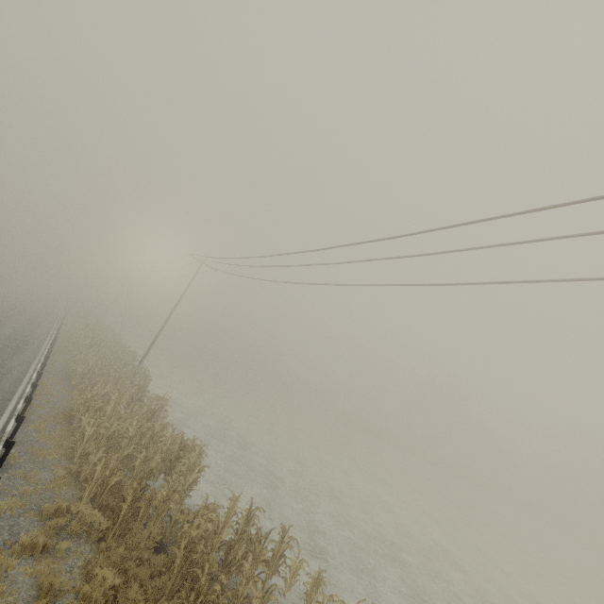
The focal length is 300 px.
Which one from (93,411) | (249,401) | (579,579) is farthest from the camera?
(249,401)

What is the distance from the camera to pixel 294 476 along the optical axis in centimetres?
2045

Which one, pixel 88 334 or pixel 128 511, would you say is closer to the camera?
pixel 128 511

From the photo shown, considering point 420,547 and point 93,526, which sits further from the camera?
point 420,547

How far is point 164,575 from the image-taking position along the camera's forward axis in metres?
7.72

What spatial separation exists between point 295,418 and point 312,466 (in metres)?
21.3

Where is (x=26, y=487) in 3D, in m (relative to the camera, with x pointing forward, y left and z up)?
(8.73, 7.95, -5.36)

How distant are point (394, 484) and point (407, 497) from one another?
10.2ft

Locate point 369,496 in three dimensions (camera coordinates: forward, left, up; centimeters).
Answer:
(2317, -518, -1495)

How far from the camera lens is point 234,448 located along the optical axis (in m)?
20.5

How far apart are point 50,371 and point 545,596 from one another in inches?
1340

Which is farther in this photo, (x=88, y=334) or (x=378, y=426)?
(x=378, y=426)

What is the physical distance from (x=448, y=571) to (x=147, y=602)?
16.7 metres

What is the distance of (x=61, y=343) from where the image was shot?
2778 centimetres

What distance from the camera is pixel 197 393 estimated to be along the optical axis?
33938mm

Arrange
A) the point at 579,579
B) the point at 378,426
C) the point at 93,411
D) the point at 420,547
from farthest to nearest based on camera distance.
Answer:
1. the point at 378,426
2. the point at 579,579
3. the point at 420,547
4. the point at 93,411

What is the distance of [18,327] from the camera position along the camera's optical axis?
2538 cm

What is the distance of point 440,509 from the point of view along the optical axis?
96.3 feet

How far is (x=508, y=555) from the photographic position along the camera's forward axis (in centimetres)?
2398

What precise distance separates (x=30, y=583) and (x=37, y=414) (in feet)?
30.1

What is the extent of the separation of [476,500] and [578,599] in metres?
21.9

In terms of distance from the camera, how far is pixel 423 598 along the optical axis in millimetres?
12594
